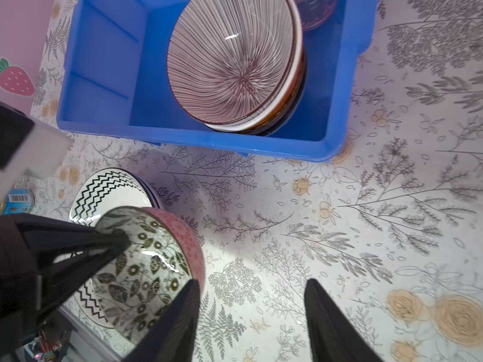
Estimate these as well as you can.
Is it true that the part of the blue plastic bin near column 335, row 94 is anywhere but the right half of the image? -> No
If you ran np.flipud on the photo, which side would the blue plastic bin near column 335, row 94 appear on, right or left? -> Right
